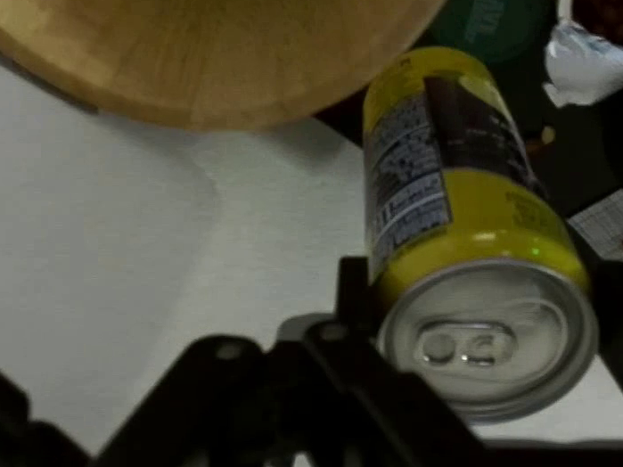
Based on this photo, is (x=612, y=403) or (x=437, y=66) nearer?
(x=437, y=66)

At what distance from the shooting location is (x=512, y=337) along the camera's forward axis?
0.150 metres

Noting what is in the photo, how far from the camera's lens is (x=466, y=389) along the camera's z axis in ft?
0.517

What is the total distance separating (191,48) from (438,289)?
0.301 metres

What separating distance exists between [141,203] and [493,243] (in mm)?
417

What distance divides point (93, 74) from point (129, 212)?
0.152 m

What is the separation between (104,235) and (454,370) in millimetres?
434

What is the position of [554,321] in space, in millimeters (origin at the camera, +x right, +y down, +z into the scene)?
(56, 20, 148)

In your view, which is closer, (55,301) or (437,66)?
(437,66)

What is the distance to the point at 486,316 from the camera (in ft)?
0.488

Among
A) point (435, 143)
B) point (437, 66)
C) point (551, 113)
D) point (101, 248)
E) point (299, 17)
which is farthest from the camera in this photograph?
point (101, 248)

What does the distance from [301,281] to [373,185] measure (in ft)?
1.237

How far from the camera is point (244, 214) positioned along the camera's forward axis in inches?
20.50

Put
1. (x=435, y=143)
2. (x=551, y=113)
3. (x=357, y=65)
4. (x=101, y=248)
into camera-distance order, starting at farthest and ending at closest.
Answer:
(x=101, y=248)
(x=551, y=113)
(x=357, y=65)
(x=435, y=143)

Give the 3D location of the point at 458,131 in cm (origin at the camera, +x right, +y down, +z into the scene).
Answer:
(4.0, -2.8, 17.6)

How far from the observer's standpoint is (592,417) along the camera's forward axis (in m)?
0.501

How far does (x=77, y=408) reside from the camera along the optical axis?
0.670m

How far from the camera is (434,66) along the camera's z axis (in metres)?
0.209

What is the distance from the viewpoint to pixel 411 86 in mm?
203

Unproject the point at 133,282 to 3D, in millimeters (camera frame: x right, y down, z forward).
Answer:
(-149, 42, 564)

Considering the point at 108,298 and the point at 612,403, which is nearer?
the point at 612,403

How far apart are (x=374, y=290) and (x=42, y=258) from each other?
1.534 ft

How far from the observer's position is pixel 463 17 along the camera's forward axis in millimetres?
443
